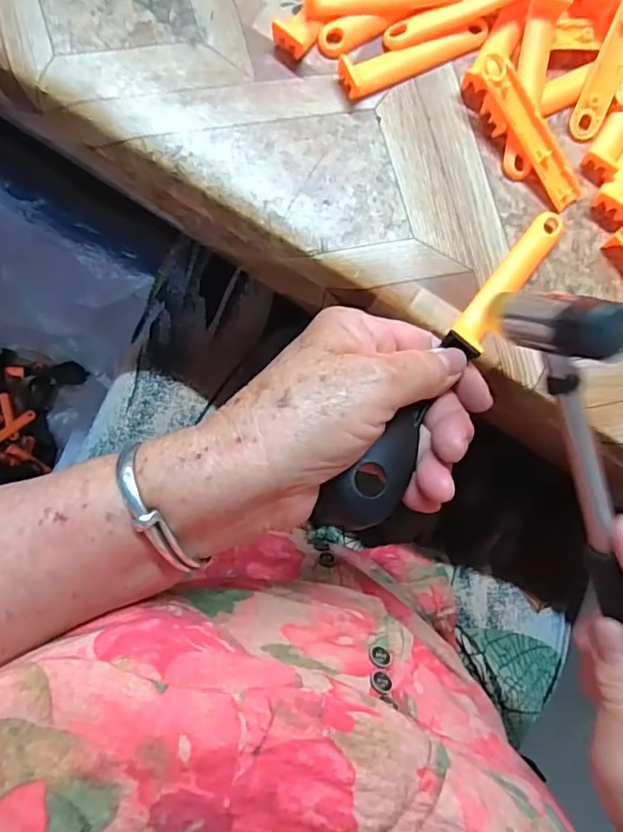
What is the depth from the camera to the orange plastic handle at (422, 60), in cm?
25.8
